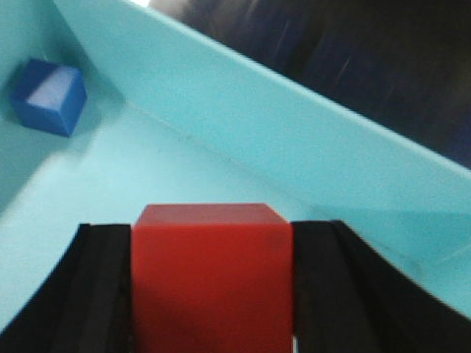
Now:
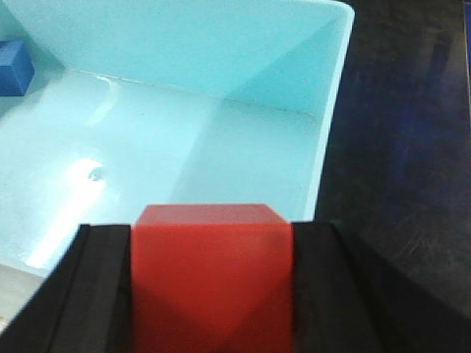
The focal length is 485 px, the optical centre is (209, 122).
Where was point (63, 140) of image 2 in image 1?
hidden
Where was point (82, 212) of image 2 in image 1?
hidden
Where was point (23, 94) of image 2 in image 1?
[68, 135]
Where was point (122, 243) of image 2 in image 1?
on the gripper
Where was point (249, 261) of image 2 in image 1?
moved
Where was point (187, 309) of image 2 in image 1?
moved
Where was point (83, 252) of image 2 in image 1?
on the gripper
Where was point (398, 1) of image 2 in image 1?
out of view
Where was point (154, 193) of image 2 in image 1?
hidden
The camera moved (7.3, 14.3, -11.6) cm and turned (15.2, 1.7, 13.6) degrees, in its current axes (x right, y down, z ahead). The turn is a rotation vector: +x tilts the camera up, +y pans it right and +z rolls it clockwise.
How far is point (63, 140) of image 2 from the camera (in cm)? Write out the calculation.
Same point in image 1: hidden, so can't triangulate
Depth by eye ~ 39.4 cm
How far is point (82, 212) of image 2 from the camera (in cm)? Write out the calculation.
Same point in image 1: hidden, so can't triangulate
Depth by eye ~ 34.5 cm
